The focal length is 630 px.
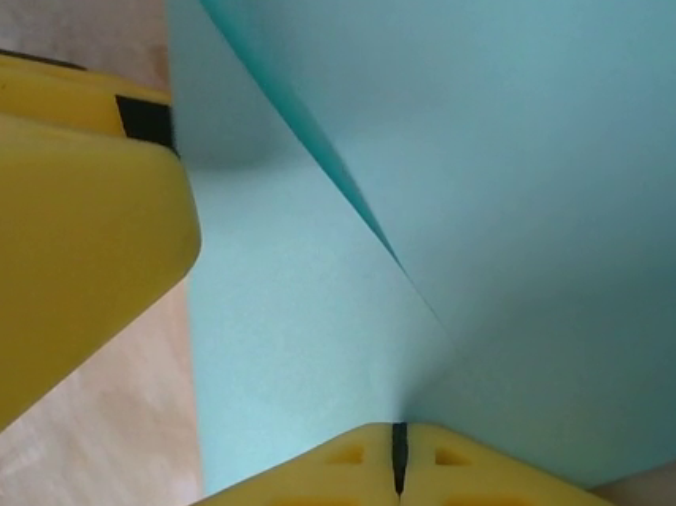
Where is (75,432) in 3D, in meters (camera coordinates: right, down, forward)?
(-0.078, 0.054, 0.197)

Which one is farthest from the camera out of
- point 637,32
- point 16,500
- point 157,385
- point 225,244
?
point 16,500

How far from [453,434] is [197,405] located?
6.8cm

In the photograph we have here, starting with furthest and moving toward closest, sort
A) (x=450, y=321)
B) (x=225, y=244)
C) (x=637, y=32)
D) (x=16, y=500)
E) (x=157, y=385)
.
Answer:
(x=16, y=500)
(x=157, y=385)
(x=225, y=244)
(x=450, y=321)
(x=637, y=32)

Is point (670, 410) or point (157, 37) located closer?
point (670, 410)

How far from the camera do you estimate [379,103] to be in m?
0.083

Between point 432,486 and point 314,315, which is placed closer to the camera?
point 432,486

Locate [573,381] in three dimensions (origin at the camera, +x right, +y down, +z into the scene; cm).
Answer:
(2.8, 1.5, 7.2)

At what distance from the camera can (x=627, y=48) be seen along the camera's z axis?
0.059 m

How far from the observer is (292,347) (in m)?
0.107

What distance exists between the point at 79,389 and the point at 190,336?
2.92 inches

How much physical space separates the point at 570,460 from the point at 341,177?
4.9cm

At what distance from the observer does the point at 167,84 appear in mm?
121

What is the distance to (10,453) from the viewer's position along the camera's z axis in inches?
9.94

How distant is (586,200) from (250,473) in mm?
88

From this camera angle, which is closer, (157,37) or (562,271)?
(562,271)

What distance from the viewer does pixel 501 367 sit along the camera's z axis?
0.079 meters

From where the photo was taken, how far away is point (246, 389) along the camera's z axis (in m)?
0.119

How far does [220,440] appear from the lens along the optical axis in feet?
0.425

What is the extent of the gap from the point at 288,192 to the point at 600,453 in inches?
2.28

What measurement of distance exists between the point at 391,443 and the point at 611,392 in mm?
30

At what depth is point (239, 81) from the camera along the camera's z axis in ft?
0.334

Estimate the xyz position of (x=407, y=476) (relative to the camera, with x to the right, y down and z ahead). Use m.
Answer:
(0.008, 0.027, 0.074)
